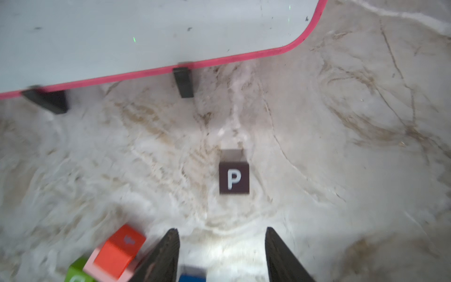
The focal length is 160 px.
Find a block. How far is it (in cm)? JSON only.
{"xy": [234, 170], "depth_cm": 15.3}
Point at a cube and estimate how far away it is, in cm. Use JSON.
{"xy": [119, 250], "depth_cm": 15.1}
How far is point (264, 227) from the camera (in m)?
0.172
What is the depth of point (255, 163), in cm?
16.7
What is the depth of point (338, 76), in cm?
15.7
